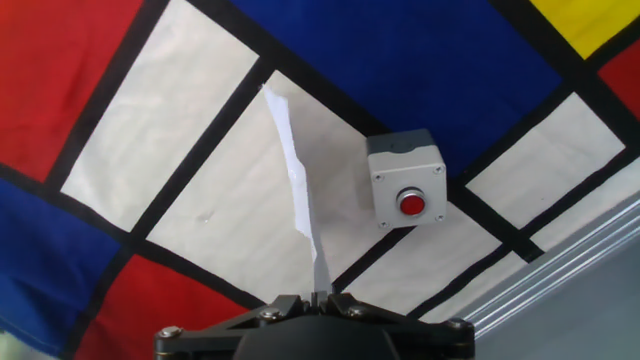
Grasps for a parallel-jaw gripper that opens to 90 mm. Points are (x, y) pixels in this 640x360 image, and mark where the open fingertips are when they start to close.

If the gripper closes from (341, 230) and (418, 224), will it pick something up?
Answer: No

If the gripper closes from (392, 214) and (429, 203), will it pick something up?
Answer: No

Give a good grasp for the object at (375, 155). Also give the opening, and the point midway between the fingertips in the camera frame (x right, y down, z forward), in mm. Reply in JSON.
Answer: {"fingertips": [[365, 194], [450, 182]], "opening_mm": 90, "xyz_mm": [89, 13, 477]}

